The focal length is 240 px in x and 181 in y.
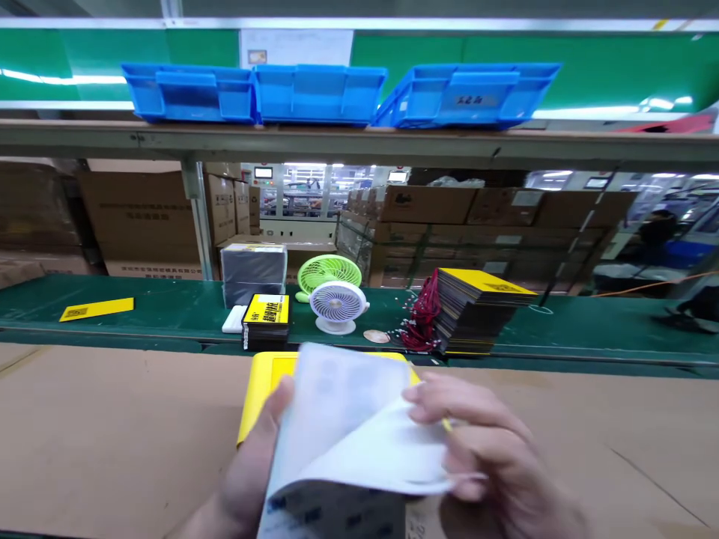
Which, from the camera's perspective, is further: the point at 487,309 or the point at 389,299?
the point at 389,299

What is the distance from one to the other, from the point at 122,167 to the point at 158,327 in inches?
34.55

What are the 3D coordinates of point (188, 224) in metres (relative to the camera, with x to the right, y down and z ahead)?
(-0.734, -0.262, 0.866)

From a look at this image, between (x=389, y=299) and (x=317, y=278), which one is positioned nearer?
(x=317, y=278)

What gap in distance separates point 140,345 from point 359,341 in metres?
0.582

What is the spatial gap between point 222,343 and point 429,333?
0.562 meters

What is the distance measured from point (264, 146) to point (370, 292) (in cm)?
75.9

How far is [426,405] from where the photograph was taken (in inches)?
6.31

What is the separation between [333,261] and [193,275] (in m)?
0.726

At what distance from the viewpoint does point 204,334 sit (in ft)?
1.898

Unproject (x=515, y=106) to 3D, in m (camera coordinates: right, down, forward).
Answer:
(0.266, -0.389, 0.512)

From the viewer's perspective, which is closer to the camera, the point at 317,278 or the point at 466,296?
the point at 466,296

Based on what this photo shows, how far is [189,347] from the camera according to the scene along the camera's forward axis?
523mm

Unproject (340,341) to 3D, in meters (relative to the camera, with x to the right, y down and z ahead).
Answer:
(-0.055, 0.260, 0.656)

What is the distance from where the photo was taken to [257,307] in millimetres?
576

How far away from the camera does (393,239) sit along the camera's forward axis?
1.103 meters

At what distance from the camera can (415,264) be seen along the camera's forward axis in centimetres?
120.2

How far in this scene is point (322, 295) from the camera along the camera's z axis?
0.638 m

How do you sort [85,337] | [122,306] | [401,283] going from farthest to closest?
[401,283] → [122,306] → [85,337]

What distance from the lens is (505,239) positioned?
4.120ft

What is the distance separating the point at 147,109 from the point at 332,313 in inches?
28.03

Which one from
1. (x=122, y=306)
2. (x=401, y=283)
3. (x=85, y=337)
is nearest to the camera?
(x=85, y=337)

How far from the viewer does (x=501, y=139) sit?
1.957 ft
